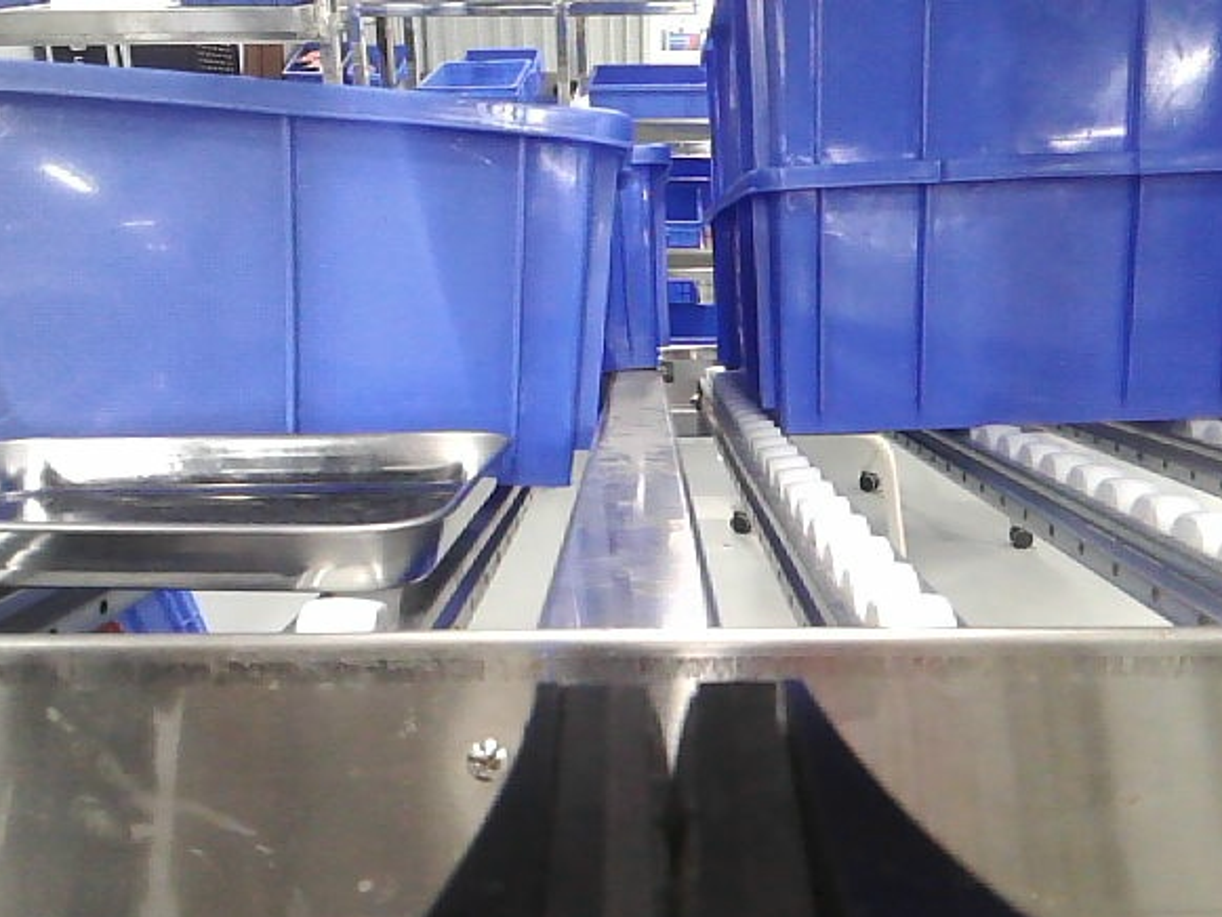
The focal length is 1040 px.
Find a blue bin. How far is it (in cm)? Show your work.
Pixel: (280, 276)
Edges: (280, 432), (310, 86)
Span in the image = √((310 − 280)² + (432 − 86)²) = 347 px
True span ≈ 15.1 cm
Distance from the camera = focal length × true span / span in the image = 1040 × 15.1 / 347 = 45.3 cm
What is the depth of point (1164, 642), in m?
0.218
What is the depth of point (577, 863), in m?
0.083
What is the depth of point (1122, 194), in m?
0.646
